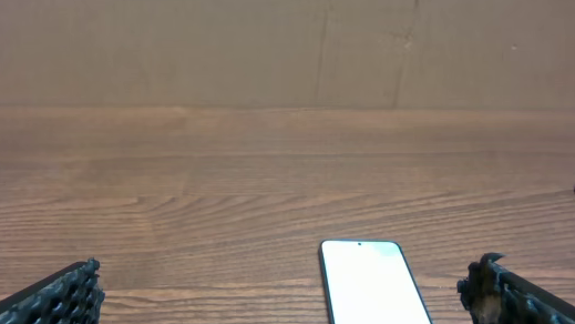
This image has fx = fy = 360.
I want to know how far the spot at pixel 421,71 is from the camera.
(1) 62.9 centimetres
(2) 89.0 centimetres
1
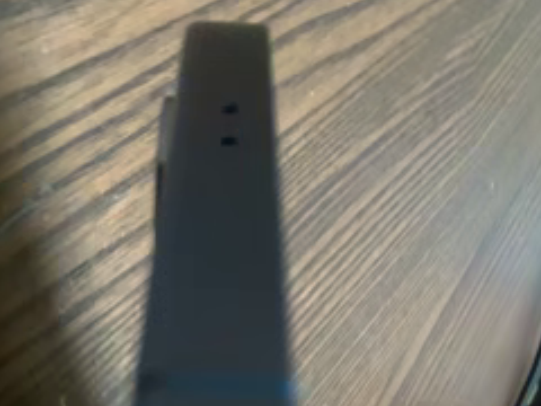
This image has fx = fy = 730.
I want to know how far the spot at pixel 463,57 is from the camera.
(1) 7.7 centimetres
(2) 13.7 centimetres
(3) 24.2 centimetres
3
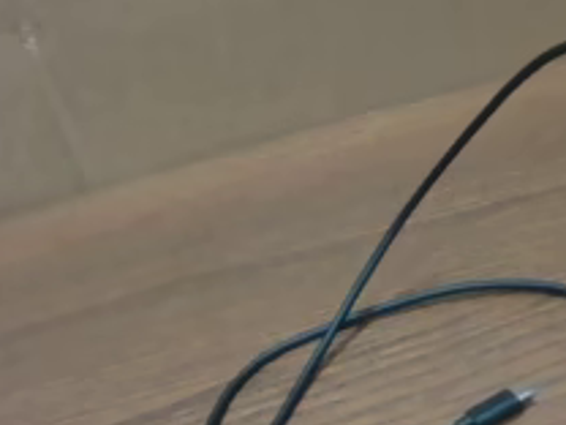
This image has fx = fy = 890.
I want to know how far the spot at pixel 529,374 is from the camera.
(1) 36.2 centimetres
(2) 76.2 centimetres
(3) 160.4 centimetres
1
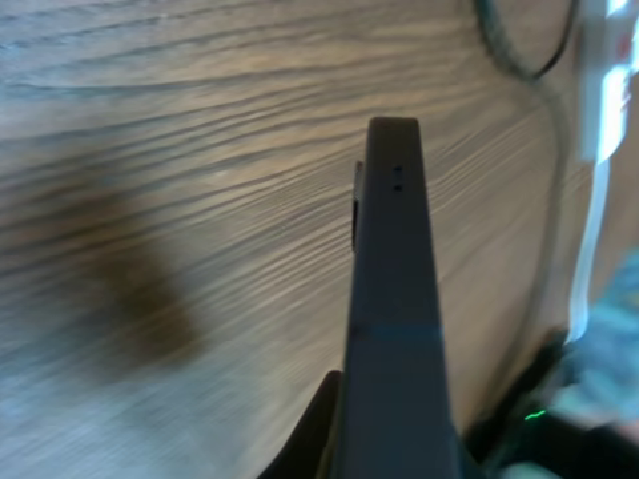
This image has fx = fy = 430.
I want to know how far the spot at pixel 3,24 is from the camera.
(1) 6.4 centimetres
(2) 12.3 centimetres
2
